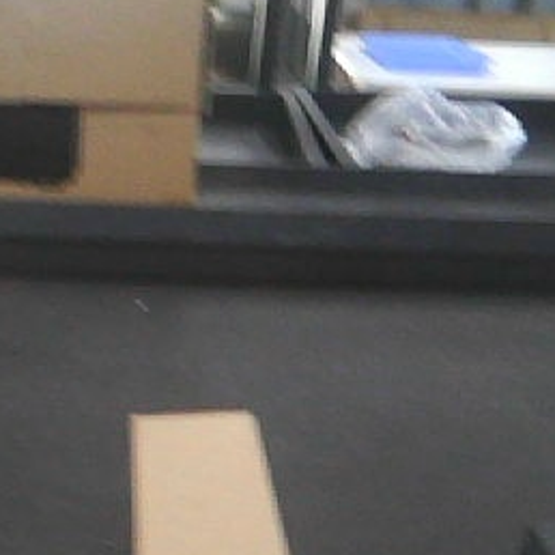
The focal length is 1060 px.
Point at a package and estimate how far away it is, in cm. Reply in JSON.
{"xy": [416, 127], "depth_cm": 163.1}
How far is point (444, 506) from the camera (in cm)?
67.0
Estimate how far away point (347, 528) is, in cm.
64.5
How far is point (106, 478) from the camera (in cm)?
67.6
